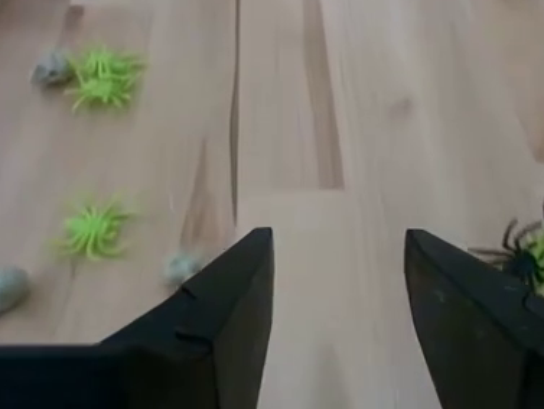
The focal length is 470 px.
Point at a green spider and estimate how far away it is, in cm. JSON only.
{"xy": [90, 227], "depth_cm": 17.0}
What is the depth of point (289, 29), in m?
0.24
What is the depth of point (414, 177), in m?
0.20
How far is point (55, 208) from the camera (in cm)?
17.5
